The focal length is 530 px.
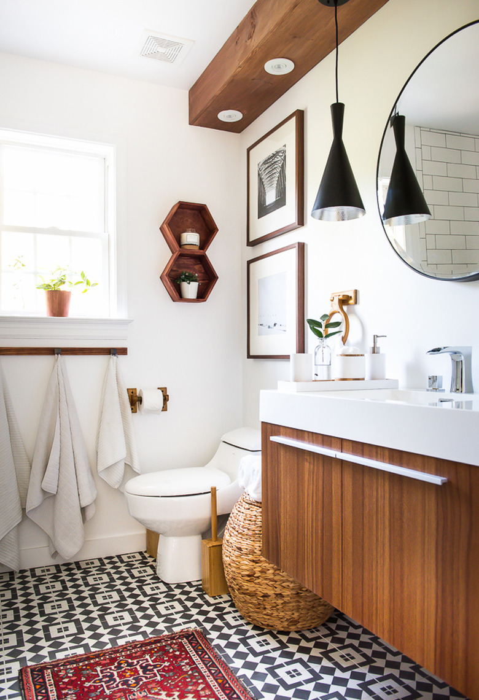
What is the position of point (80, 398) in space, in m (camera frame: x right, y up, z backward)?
(-0.82, -0.25, -2.73)

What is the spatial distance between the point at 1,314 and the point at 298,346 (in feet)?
4.80

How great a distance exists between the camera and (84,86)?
2.75m

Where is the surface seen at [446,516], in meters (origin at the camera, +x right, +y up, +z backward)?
(0.41, -0.33, -1.06)

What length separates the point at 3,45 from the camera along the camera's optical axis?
2.53m

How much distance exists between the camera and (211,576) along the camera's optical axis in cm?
226

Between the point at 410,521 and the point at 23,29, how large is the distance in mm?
2590

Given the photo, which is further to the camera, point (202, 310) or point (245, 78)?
point (202, 310)

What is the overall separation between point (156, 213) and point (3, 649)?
6.94 ft

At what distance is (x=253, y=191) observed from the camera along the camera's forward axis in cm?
293

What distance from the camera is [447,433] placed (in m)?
1.06

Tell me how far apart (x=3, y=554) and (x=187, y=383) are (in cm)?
122

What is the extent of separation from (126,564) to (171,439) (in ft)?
2.19

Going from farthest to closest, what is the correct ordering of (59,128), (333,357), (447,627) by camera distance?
(59,128) > (333,357) > (447,627)

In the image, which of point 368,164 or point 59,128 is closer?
point 368,164

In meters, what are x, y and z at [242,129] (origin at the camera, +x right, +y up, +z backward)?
(0.02, 1.28, -3.07)

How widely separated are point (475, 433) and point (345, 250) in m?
1.30

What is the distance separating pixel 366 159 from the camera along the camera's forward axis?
202cm

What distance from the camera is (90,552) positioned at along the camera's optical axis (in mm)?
2721

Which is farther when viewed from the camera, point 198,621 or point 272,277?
point 272,277

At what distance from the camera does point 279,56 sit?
225 cm

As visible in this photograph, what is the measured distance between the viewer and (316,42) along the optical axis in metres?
2.16

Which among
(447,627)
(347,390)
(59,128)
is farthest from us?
(59,128)
